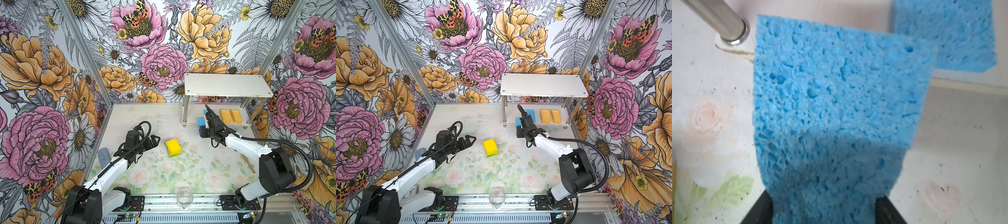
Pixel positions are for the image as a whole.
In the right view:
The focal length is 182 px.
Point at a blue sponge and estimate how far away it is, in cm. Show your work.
Location: (835, 101)
Endpoints: (753, 127), (909, 148)
Span in the image = √((909 - 753)² + (148 - 127)²) = 157 px
Physical span ≈ 6.5 cm
Depth = focal length × physical span / span in the image = 182 × 6.5 / 157 = 7.5 cm
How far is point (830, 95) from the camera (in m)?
0.075
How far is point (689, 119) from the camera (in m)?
0.236
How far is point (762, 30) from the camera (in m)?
0.076
